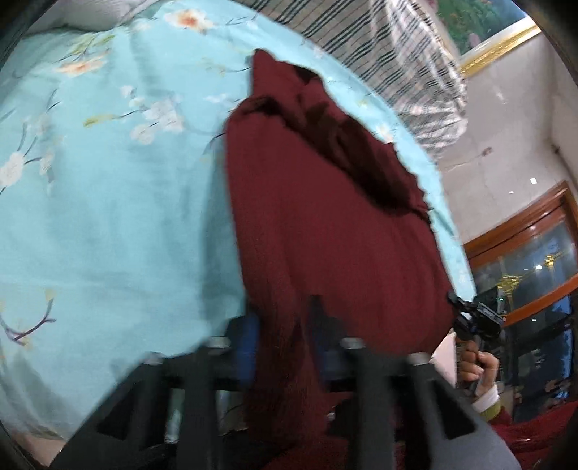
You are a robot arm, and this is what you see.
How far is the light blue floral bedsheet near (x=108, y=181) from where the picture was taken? 11.1cm, roughly.
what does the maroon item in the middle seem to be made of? It seems to be made of soft woven fabric.
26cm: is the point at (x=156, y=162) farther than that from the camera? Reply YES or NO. NO.
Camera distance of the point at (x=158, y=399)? Roughly 5.1cm.
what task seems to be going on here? Folding clothes
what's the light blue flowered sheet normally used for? Covering a bed
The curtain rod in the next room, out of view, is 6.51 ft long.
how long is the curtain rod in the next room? The curtain rod is 6.51 ft long.
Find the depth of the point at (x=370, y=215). Roughly 28.7cm.
